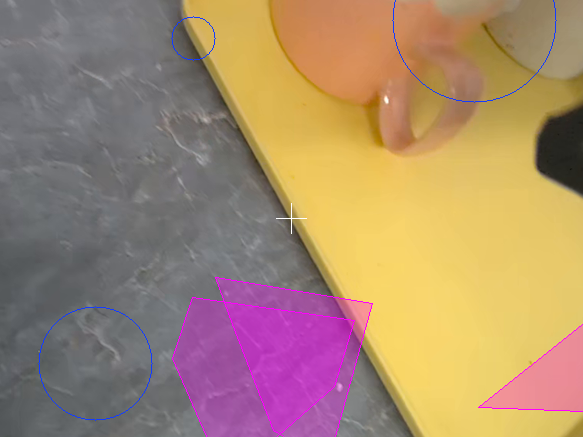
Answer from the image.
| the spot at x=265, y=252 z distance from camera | 9 inches |
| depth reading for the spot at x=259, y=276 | 9 inches |
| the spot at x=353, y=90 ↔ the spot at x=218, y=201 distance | 3 inches |
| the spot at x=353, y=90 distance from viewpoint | 10 inches |
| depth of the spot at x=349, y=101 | 10 inches |
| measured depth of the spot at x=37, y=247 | 7 inches |
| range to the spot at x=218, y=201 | 9 inches |
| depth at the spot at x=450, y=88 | 9 inches |
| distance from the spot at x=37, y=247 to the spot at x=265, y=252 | 4 inches |
